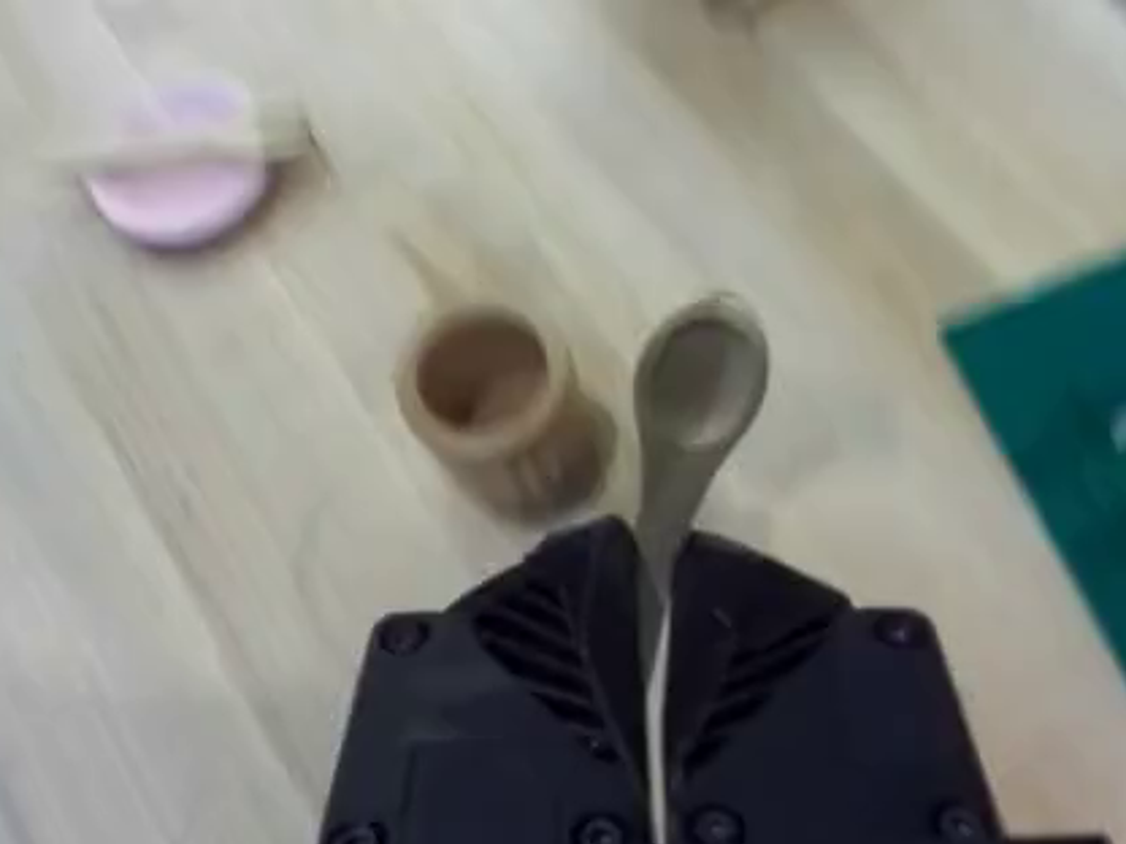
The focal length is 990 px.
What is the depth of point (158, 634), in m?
0.363
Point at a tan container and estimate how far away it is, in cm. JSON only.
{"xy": [475, 409], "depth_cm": 36.0}
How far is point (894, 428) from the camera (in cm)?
37.1
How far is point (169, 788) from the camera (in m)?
0.345
